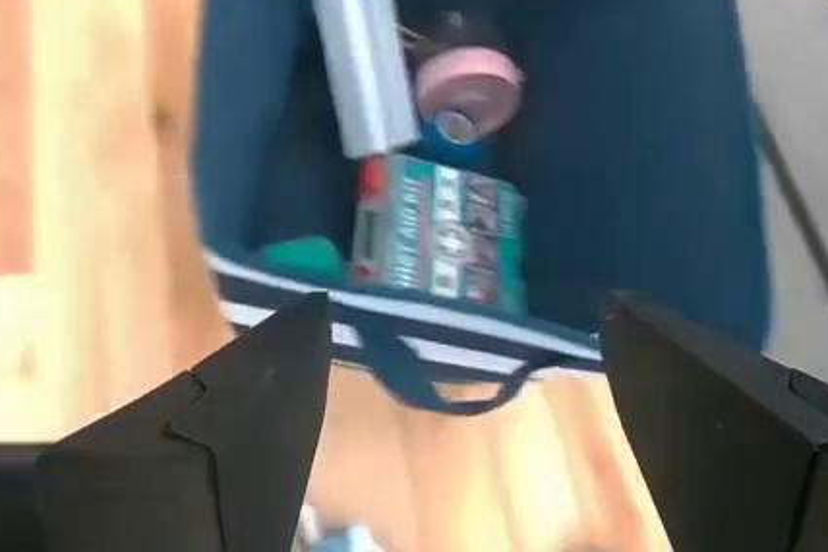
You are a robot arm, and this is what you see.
Q: how far left-right is the pink roll relative to the hand
Use cm. Round it. Write numbers in words.
A: four centimetres to the right
Q: Could you estimate how far the pink roll is from the camera in cm? Round it. Write numbers in words.
A: fifty-one centimetres
